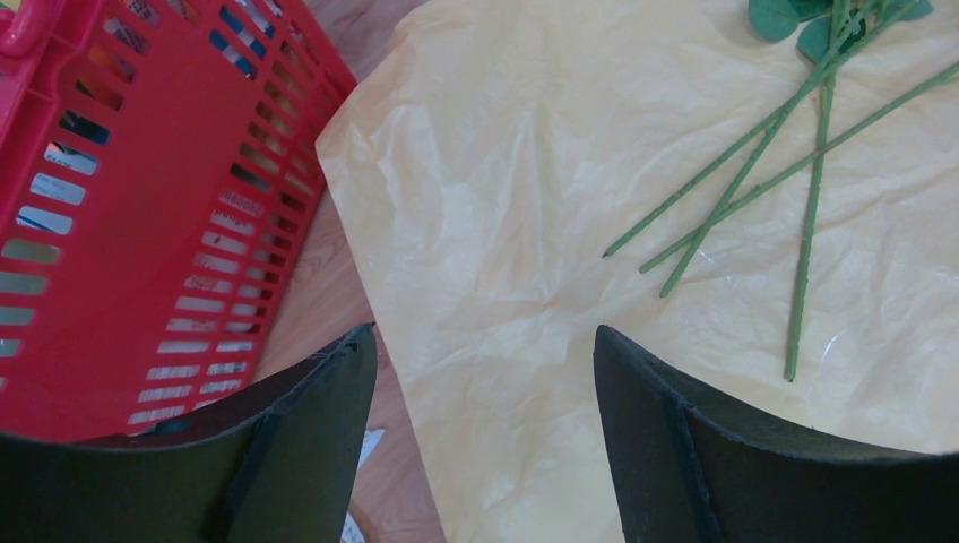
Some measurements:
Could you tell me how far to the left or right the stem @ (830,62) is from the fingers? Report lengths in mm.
226 millimetres to the right or so.
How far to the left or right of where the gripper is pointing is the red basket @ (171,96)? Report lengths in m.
0.170 metres to the left.
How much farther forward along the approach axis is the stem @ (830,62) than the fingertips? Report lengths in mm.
About 230 millimetres.
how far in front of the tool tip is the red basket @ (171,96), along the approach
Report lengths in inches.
Roughly 6.2 inches.
